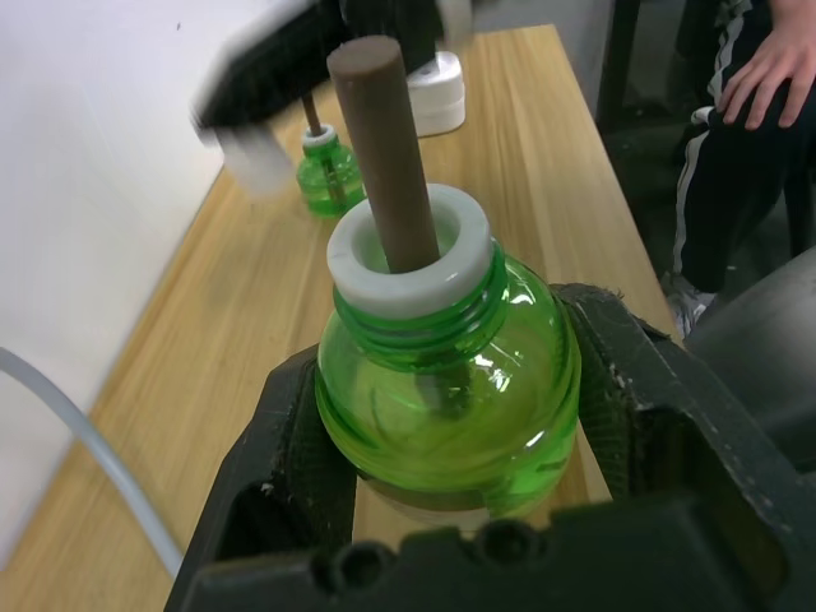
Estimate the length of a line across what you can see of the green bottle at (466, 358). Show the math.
True size ≈ 4.2 cm
Opposite edges: (321, 345), (578, 368)
Apparent size = √((578 - 321)² + (368 - 345)²) = 258 px
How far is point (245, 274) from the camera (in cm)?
32.1
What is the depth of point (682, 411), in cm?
6.3
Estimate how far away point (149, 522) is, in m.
0.20
